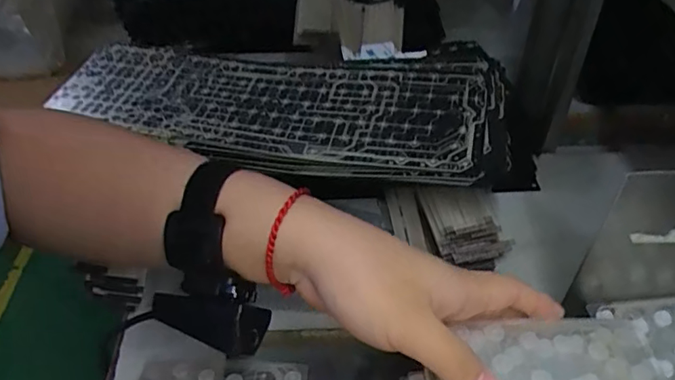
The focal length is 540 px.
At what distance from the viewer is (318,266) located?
0.939ft

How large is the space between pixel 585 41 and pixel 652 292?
22.7cm

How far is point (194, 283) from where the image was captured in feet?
1.090

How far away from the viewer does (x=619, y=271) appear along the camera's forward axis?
0.396 m

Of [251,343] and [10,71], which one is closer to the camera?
[251,343]

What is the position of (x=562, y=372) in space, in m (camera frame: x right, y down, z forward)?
(0.125, 0.102, 0.303)

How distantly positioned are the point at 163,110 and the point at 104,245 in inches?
6.32

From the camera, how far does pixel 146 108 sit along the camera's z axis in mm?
470

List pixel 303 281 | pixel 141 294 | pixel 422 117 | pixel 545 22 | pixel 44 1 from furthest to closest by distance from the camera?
pixel 44 1 → pixel 545 22 → pixel 422 117 → pixel 141 294 → pixel 303 281

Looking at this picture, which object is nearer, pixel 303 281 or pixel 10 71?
pixel 303 281

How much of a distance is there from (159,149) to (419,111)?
21.9cm

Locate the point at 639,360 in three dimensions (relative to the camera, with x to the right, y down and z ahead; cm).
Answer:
(17.2, 9.7, 31.0)

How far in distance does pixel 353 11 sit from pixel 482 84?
21.0 centimetres

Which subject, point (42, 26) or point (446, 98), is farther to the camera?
point (42, 26)

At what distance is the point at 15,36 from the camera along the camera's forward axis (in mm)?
779

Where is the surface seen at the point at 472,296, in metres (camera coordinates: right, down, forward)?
(0.074, 0.059, 0.298)

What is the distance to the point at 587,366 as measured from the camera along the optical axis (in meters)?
0.306

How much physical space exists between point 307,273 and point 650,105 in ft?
1.645

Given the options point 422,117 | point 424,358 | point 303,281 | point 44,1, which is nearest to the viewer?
point 424,358

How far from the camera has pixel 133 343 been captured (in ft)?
1.321

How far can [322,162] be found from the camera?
0.433 metres

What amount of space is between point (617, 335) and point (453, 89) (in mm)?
236

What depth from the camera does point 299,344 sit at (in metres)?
0.421
